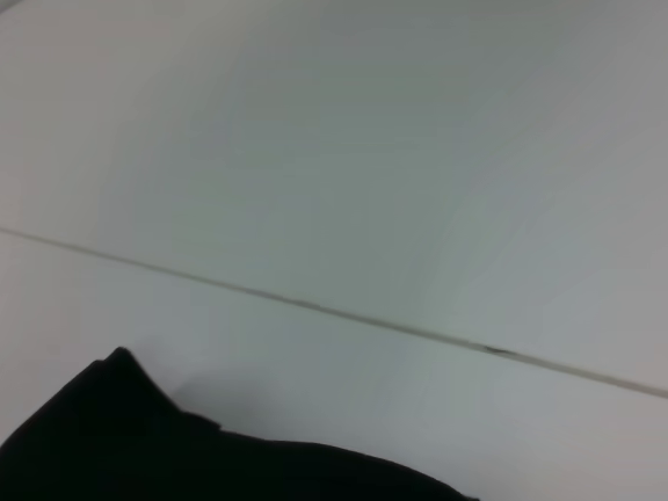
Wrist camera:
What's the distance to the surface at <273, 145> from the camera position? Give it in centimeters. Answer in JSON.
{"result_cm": 54.1}

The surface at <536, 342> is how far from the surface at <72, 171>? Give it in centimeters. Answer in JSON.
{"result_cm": 38.4}

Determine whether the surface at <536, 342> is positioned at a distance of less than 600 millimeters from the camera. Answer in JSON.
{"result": true}

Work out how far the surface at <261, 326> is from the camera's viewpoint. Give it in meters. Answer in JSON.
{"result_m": 0.397}

